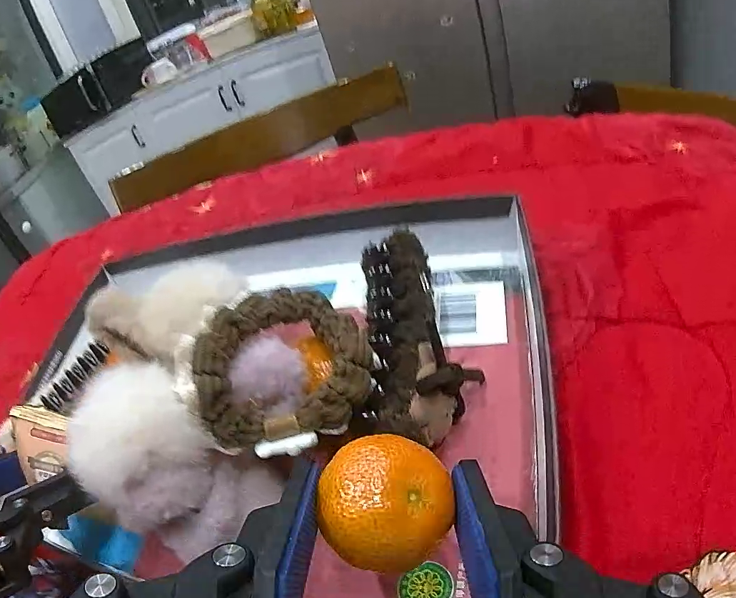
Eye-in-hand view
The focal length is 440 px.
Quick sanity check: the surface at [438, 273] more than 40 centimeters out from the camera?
No.
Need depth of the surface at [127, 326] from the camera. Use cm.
~19.2 centimeters.
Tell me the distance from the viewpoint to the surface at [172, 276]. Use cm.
~19.1 centimeters.
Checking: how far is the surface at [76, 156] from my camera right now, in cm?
~165.1 centimeters.
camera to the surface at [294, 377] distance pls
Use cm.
~15.7 centimeters.
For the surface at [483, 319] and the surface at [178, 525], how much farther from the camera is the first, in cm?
~7.4 centimeters.
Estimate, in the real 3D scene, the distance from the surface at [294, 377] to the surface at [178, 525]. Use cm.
~7.2 centimeters.
